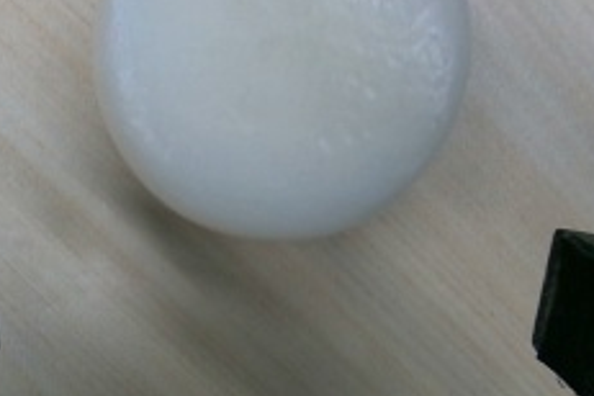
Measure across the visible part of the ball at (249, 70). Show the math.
Actual size ≈ 6.1 cm
Edge pixels: (96, 70), (464, 70)
Apparent size = 464 - 96 = 368 px
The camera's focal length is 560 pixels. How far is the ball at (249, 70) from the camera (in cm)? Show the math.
Distance from the camera = focal length · actual size / apparent size = 560 · 6.1 / 368 = 9.3 cm
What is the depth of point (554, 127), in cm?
13.3
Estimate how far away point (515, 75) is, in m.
0.130
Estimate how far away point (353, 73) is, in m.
0.091
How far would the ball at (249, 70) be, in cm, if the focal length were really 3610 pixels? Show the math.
Distance from the camera = focal length · actual size / apparent size = 3610 · 6.1 / 368 = 59.8 cm
